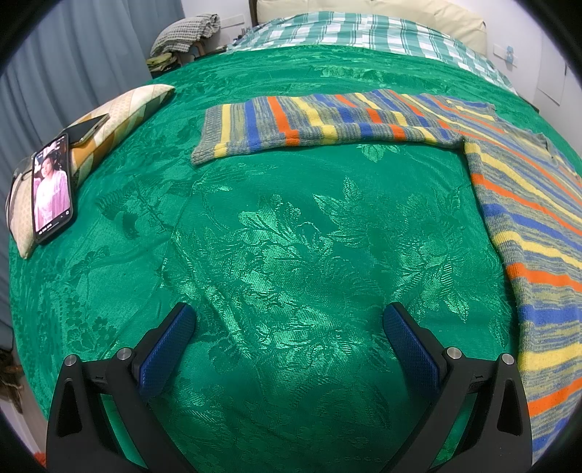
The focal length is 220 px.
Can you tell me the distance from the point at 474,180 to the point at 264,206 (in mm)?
184

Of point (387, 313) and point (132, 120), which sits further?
point (132, 120)

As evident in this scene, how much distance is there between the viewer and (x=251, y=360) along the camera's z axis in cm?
10.2

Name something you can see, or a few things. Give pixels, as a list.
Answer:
- sweater [527, 203]
- phone [50, 189]

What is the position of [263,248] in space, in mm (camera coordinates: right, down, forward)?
(-14, 6, 137)

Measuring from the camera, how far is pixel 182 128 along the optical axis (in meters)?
0.258

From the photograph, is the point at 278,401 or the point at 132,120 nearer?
the point at 278,401

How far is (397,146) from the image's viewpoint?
0.582ft

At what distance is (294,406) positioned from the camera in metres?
0.086

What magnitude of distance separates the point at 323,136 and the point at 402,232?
0.108 meters

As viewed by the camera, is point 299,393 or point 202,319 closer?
point 299,393

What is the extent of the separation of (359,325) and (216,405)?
0.085 metres

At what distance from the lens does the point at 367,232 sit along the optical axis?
134 millimetres

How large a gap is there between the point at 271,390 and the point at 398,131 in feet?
0.740

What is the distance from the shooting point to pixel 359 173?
16.1cm

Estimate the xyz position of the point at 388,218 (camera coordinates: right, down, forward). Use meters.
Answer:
(0.067, -0.014, 0.138)

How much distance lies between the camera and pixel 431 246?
12.4cm

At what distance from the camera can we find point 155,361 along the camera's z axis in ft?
0.221
